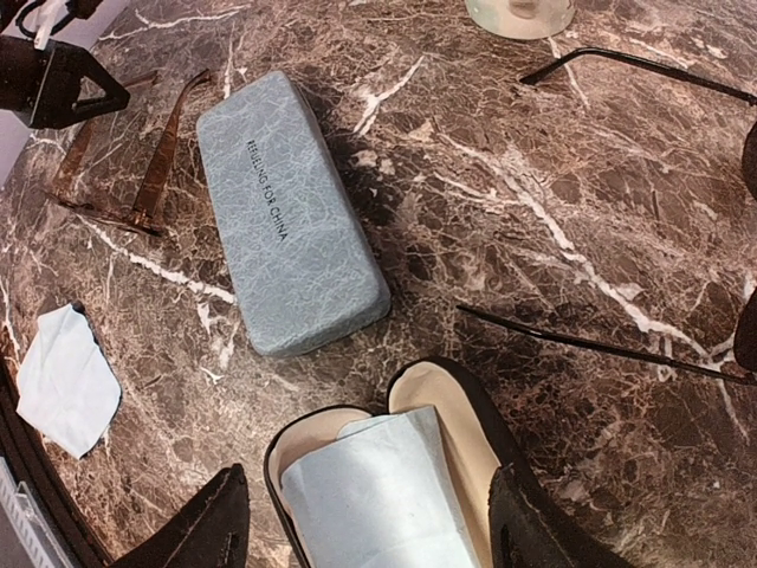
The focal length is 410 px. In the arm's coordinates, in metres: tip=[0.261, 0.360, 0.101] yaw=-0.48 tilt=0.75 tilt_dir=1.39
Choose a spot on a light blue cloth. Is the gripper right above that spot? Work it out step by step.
Light blue cloth: at (371, 497)
Going straight down, the gripper lands at: (415, 452)
Error right in the picture ≈ -0.020 m
Error up in the picture ≈ -0.022 m
Picture right, in the arm's axes = (cos(yaw), sin(yaw)) = (cos(-0.48), sin(-0.48)) = (0.887, -0.462)
Picture up, in the arm's axes = (-sin(yaw), cos(yaw)) = (0.462, 0.887)
Move = error right × picture right + error up × picture up = -0.020 × (0.887, -0.462) + (-0.022) × (0.462, 0.887) = (-0.028, -0.010) m
Target = tip + move = (0.261, 0.360) + (-0.028, -0.010) = (0.233, 0.350) m
Distance to move = √((-0.028)² + (-0.010)²) = 0.030 m
Lined up (within 0.02 m)? 0.030 ≥ 0.02, so no
